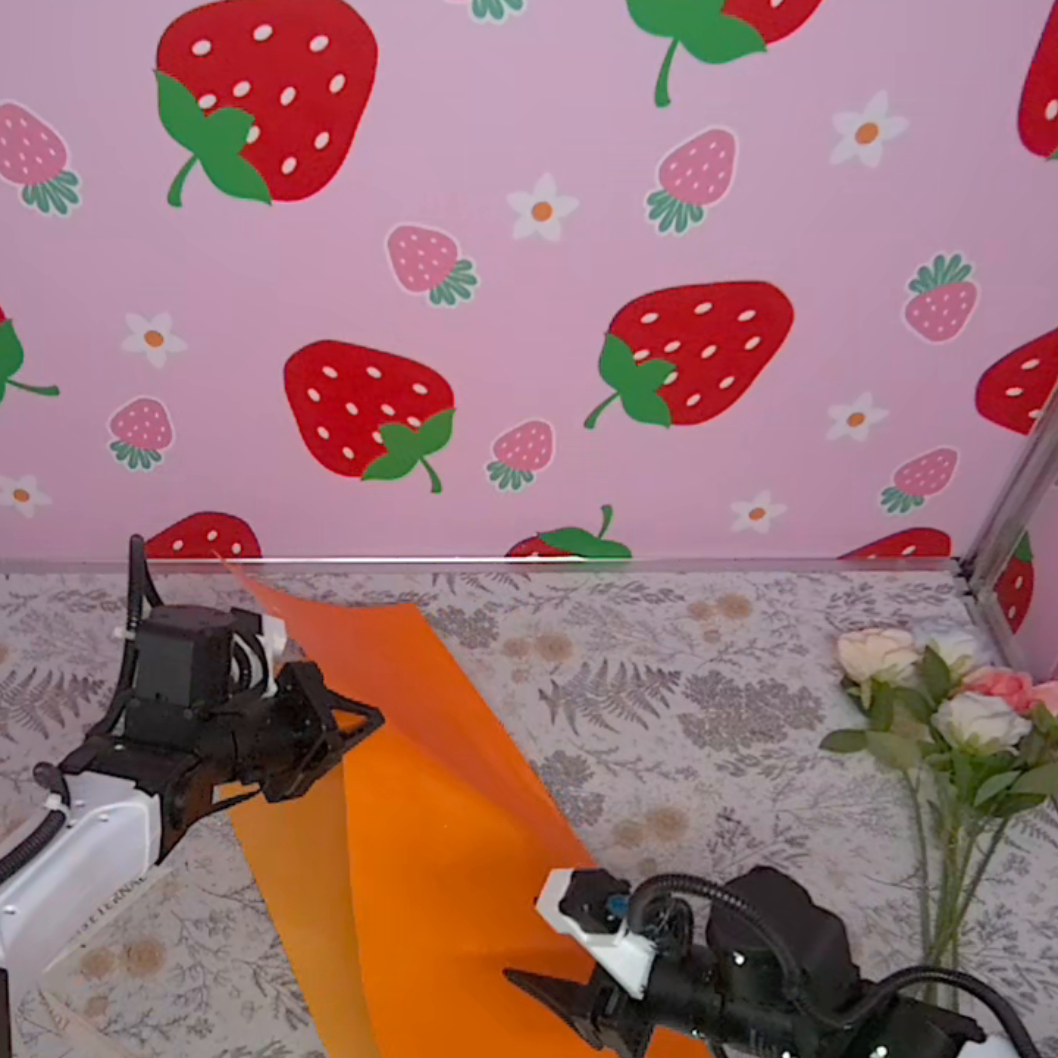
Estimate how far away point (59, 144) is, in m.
0.913
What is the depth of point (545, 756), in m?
1.070
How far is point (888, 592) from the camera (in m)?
1.228
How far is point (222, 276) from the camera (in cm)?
100.6
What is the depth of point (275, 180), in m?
0.939
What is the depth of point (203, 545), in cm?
125.5
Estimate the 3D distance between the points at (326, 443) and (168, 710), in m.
0.537
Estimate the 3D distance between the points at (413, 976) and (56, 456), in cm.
66.5
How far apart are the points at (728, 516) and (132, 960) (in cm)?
80.2
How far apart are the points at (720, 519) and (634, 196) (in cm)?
40.8
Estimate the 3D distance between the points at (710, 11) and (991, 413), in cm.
53.9
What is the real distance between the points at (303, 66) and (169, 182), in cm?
15.6
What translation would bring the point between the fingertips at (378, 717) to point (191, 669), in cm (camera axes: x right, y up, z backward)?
-11.6, 3.9, 17.1
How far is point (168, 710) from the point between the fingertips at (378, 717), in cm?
21.6
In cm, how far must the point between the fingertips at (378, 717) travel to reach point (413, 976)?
23.1
